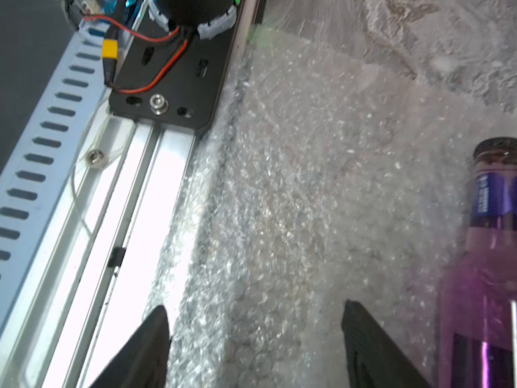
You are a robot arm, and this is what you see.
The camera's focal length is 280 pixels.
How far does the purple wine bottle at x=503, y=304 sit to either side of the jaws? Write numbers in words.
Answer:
right twelve centimetres
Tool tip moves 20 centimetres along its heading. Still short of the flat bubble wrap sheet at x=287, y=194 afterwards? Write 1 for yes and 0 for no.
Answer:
0
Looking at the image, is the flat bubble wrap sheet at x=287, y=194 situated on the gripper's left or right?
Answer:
right
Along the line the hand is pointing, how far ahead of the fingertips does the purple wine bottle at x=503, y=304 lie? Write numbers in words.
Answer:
three centimetres
